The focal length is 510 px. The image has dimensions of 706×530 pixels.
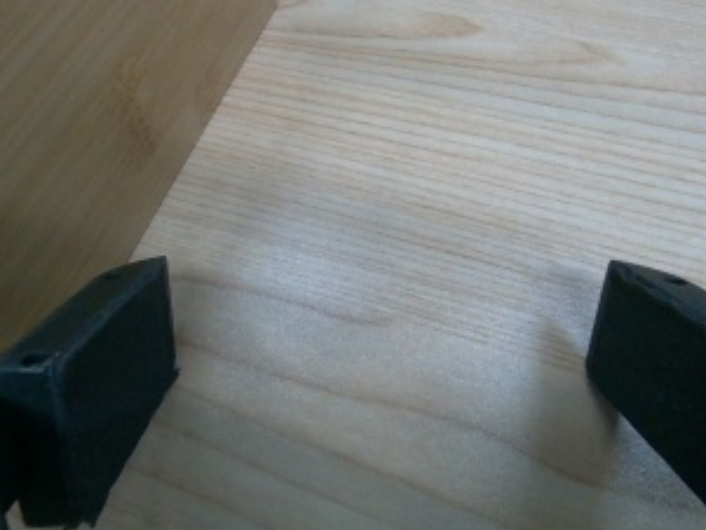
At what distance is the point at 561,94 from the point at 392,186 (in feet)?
0.18

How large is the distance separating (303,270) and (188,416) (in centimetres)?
3.7

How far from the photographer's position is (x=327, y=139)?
0.13 meters

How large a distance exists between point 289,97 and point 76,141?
0.06 meters

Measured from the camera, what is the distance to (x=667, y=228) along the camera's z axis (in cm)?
11.8

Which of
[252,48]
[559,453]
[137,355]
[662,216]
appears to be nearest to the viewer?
[137,355]

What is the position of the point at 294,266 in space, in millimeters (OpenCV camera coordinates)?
(-13, 0, 110)

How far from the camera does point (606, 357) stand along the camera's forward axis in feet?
0.30

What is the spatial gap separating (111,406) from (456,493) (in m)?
0.06

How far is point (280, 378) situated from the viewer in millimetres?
99

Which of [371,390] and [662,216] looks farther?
[662,216]

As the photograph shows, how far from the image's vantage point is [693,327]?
7.0cm

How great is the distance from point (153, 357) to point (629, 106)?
12.9cm

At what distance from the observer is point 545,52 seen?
143 millimetres

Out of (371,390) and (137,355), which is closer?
(137,355)

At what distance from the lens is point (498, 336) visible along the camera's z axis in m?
0.10

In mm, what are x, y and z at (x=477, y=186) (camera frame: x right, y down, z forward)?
(29, -18, 121)

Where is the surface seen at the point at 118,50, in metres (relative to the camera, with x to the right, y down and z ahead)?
(-0.041, -0.038, 0.088)

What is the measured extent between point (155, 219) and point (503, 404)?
0.08m

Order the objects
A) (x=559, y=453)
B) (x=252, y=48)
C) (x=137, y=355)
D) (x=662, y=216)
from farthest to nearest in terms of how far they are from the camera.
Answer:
(x=252, y=48) > (x=662, y=216) > (x=559, y=453) > (x=137, y=355)

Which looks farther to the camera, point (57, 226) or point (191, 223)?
point (191, 223)

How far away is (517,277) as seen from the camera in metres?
0.11

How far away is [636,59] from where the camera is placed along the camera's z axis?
142 millimetres
